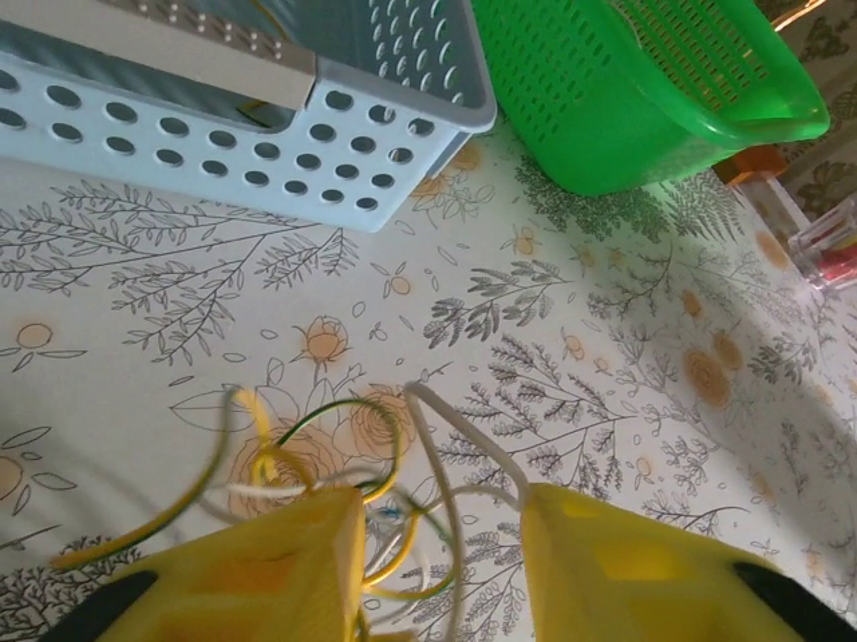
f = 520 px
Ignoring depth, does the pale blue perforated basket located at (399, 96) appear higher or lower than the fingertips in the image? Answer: Higher
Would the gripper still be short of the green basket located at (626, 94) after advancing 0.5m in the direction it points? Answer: No
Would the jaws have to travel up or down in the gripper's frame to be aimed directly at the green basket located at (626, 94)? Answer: Up
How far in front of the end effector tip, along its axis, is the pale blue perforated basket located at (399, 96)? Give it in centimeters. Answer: Approximately 10.1cm
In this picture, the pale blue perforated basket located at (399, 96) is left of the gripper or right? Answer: Left
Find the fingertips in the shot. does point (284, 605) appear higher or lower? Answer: Lower
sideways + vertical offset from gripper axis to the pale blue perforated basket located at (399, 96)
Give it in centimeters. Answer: 1.2cm to the left and 6.4cm up
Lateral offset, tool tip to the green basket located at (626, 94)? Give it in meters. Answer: 0.091m to the right
